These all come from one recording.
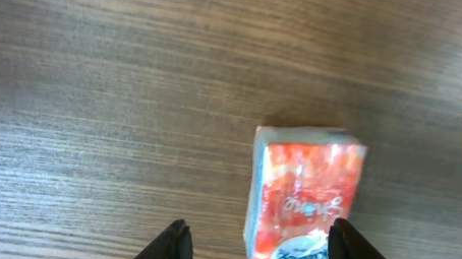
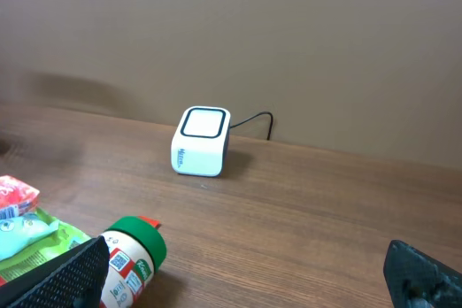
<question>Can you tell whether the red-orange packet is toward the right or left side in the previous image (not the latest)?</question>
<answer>Right.</answer>
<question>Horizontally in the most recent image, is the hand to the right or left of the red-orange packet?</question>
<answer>Right.</answer>
